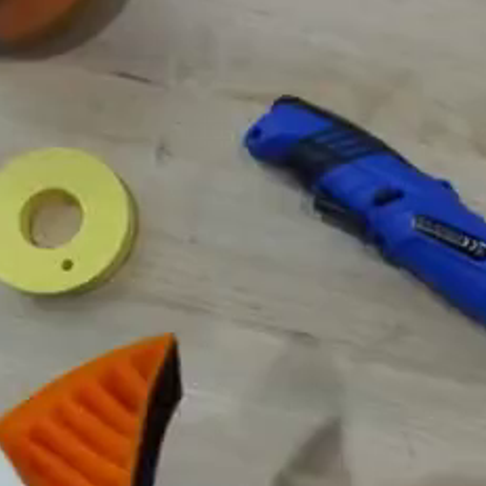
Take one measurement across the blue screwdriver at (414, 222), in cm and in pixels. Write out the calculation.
Actual span ≈ 5.4 cm
Edges: (387, 261), (443, 182)
Span in pixels = √((443 - 387)² + (261 - 182)²) = 97 px
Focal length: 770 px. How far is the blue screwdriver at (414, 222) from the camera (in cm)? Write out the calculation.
Distance from the camera = focal length · actual span / span in pixels = 770 · 5.4 / 97 = 42.9 cm
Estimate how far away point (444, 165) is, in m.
0.469
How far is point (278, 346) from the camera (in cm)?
44.6
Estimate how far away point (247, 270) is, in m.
0.455
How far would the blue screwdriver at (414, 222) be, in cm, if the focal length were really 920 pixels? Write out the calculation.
Distance from the camera = focal length · actual span / span in pixels = 920 · 5.4 / 97 = 51.2 cm
